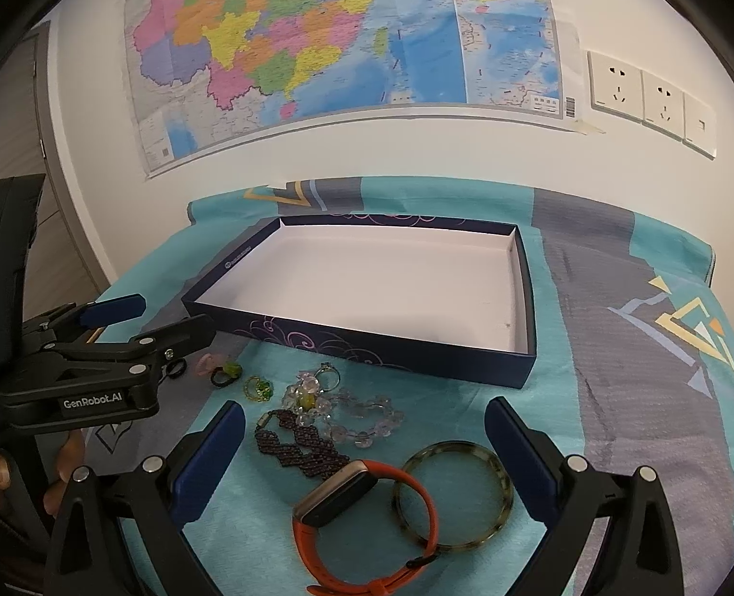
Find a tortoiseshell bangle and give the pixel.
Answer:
(453, 497)

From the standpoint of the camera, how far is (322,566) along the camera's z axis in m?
0.092

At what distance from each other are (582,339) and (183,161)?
771 millimetres

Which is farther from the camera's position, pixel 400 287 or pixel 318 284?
pixel 318 284

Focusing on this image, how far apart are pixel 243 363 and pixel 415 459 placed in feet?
0.489

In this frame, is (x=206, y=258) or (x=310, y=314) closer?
(x=310, y=314)

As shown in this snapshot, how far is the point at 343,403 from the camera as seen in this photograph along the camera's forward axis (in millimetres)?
174

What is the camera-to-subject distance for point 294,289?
0.922 ft

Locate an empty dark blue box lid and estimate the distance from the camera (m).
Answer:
(525, 296), 0.204 m

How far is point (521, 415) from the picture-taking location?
14.7 cm

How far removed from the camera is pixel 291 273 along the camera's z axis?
0.305 m

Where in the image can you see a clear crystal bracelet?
[361, 421]

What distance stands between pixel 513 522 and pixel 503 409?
0.072 m

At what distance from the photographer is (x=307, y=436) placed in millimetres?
157

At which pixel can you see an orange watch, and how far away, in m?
(361, 517), 0.116 m

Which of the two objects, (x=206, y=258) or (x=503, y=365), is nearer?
(x=503, y=365)

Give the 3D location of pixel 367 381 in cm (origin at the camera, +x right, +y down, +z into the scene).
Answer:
(0.1, 5.4, 18.7)

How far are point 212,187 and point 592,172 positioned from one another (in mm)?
702

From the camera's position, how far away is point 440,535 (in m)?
0.102

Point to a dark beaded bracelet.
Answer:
(299,447)

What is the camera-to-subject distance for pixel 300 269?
0.309 m

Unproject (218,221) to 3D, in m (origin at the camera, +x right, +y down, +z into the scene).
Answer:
(-0.303, -0.161, 0.535)
